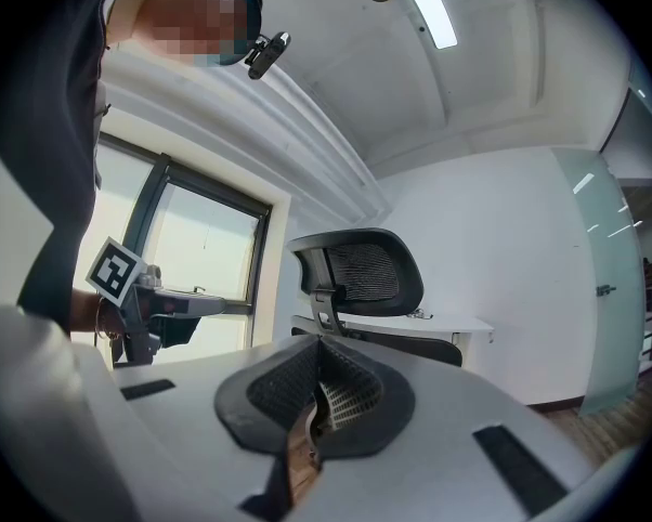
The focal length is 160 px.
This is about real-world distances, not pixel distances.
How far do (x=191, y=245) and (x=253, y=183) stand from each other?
62.3 cm

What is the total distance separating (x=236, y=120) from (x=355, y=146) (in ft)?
6.038

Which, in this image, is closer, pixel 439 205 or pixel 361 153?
pixel 439 205

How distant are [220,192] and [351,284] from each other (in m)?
1.241

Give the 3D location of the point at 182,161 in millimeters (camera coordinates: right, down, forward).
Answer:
(-964, -665, 777)

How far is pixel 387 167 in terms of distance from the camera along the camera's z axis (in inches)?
76.20

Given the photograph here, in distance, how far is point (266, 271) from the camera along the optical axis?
1.178 m

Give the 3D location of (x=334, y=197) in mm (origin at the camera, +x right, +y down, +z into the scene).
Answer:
(83, -639, 1581)

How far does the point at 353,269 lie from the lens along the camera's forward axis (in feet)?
1.047

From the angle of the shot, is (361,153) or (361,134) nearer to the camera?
(361,134)

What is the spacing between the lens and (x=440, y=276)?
1303 millimetres

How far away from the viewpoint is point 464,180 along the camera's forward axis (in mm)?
1265

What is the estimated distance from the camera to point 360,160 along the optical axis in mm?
1103

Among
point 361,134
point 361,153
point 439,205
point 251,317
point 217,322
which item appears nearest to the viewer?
point 217,322

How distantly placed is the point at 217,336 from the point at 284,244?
0.836 meters

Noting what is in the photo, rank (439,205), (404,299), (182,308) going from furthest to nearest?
1. (439,205)
2. (404,299)
3. (182,308)

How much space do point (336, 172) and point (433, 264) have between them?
119.4 cm

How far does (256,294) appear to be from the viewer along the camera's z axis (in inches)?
47.38

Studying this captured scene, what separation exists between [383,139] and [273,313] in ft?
8.786

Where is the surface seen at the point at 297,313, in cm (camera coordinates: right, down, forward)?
(-21.4, 39.3, 117.9)

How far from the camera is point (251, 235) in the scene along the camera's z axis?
1.296 m

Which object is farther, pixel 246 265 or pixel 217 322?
pixel 246 265

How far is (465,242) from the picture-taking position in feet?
3.959
